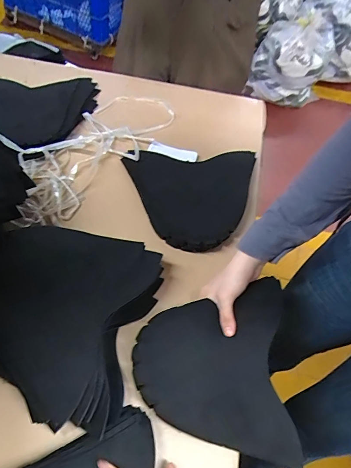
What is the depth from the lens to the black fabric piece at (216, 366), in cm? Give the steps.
Edge pixels: (274, 277), (274, 467)
Actual size across the line of sight ≈ 26.8 cm
Size in pixels = 467 - 277 = 190 px
Focal length ≈ 330 px
Depth = focal length × actual size / size in pixels = 330 × 26.8 / 190 = 46.5 cm
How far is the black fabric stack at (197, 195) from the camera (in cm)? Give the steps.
Edge pixels: (121, 159), (256, 159)
Actual size across the line of sight ≈ 26.1 cm
Size in pixels = 256 - 121 = 135 px
Depth = focal length × actual size / size in pixels = 330 × 26.1 / 135 = 63.8 cm
